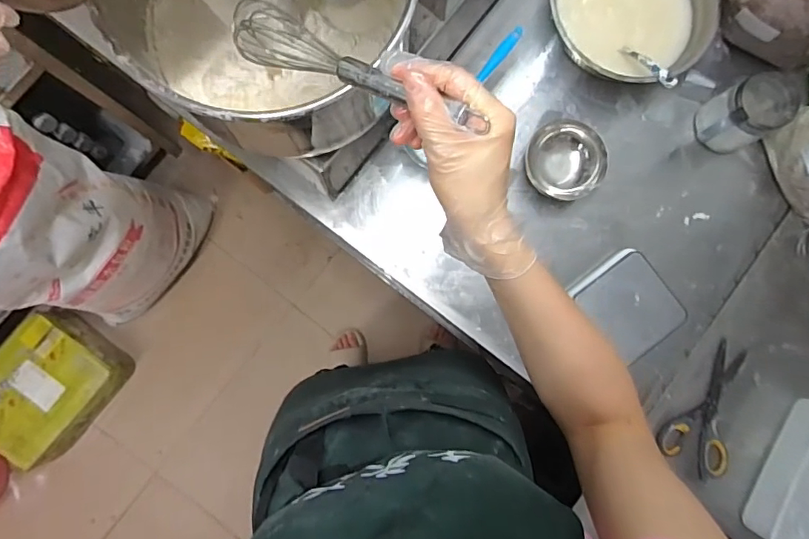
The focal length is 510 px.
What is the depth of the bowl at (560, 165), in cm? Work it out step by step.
Endpoints: (524, 160), (607, 160)
Physical span ≈ 11.9 cm
Span in the image = 607 − 524 = 83 px
Distance from the camera = focal length × physical span / span in the image = 510 × 11.9 / 83 = 73.1 cm
